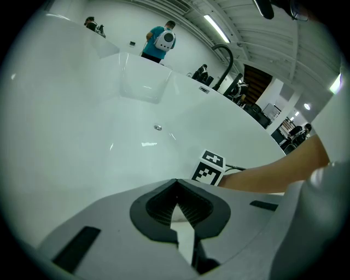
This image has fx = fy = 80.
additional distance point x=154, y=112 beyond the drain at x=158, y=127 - 15 cm
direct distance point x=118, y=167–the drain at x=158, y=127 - 42 cm
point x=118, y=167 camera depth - 32 cm
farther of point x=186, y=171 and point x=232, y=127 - point x=186, y=171
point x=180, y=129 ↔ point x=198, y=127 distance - 16 cm
